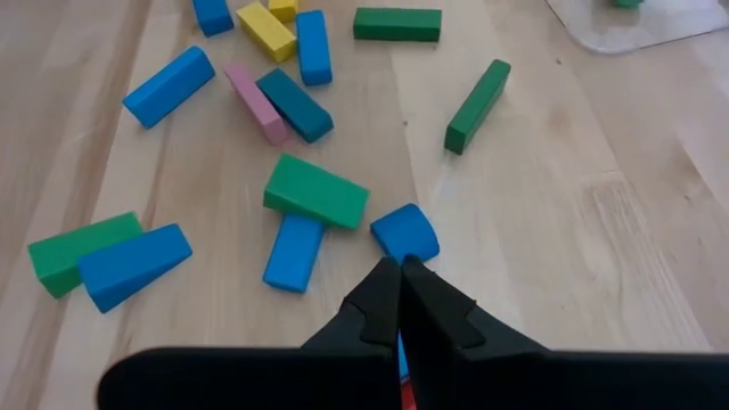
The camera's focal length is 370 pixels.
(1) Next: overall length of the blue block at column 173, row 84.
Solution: 73 mm.
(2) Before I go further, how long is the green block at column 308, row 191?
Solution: 61 mm.
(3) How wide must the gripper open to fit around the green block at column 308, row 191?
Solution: 31 mm.
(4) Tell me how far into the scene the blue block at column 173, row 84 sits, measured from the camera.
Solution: 293 mm.
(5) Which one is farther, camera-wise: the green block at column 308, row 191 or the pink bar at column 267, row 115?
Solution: The pink bar.
